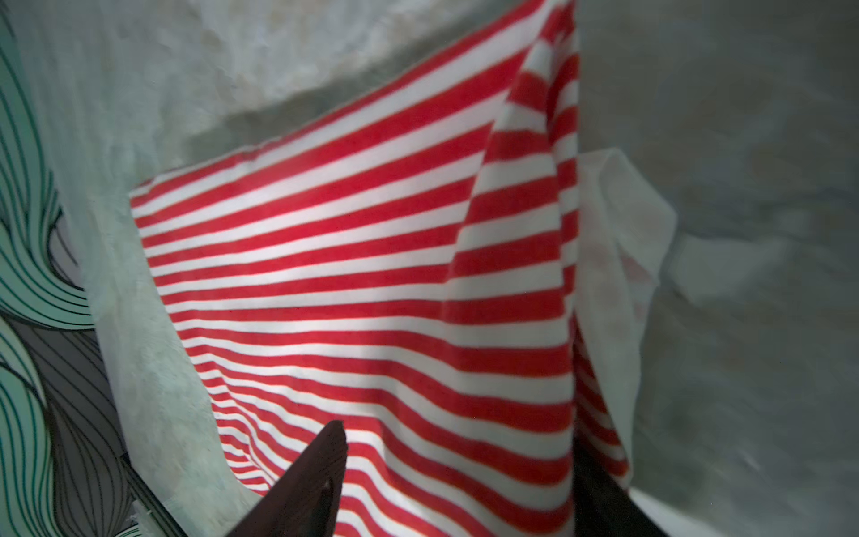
**Question:** fingers to the striped cloth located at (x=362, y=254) how far
**Answer:** 6.0 cm

